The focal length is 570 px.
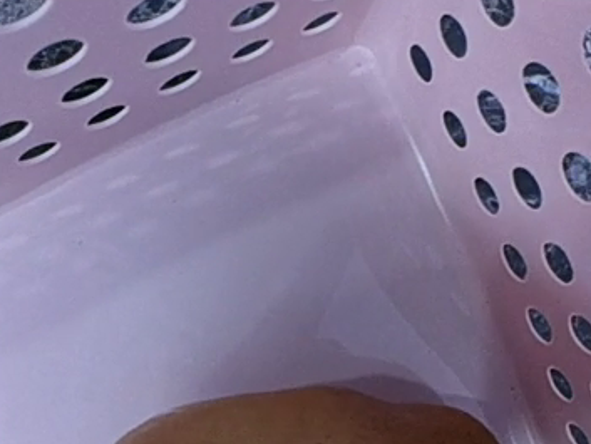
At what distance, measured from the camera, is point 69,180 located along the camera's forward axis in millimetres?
121

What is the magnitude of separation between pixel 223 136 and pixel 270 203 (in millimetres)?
18

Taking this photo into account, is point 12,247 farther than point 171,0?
Yes

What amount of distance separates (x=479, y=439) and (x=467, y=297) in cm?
4.5

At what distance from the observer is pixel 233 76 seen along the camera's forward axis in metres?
0.11

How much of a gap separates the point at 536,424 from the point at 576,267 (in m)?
0.06

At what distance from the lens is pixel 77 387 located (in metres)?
0.12

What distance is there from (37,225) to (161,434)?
0.203ft

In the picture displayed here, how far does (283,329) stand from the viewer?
0.409 ft

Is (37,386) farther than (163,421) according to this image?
Yes

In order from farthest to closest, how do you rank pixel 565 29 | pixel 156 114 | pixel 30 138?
pixel 156 114 → pixel 30 138 → pixel 565 29

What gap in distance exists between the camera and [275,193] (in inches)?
4.94

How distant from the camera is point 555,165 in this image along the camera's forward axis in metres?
0.09

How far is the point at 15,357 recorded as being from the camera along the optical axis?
0.12 m

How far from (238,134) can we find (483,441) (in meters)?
0.08

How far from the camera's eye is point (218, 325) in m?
0.12

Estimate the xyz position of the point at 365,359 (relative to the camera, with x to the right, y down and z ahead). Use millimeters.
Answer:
(16, 31, 127)

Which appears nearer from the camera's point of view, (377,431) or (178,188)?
(377,431)

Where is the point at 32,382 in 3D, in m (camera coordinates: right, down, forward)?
(-0.060, 0.036, 0.118)

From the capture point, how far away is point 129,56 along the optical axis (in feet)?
0.27

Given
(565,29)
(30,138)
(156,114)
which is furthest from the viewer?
(156,114)

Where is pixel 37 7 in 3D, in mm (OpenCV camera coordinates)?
(-30, -25, 59)

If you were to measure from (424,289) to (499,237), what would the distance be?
2.4cm
